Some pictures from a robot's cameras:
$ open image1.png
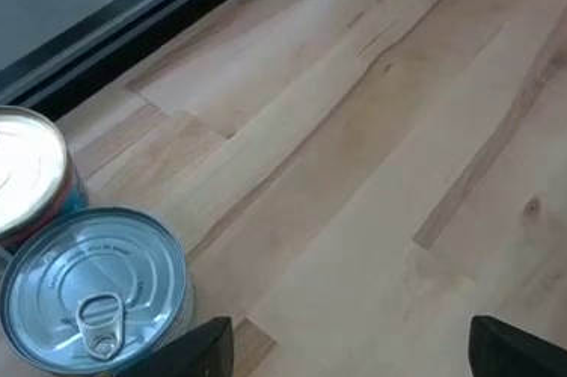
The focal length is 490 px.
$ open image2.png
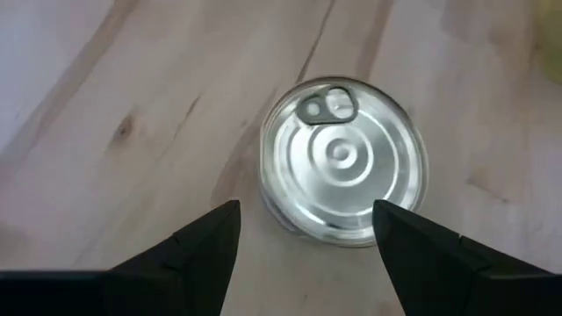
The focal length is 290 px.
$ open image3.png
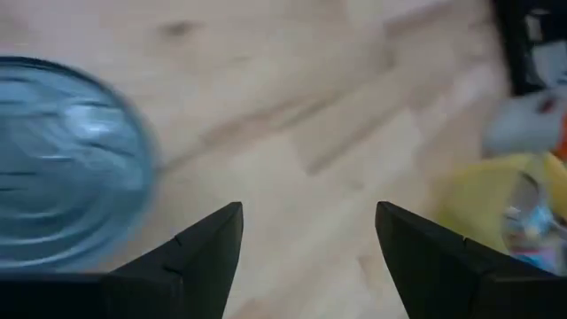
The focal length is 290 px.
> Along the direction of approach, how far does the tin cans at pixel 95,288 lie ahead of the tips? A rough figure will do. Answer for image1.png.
4 inches
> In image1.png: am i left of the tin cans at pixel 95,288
No
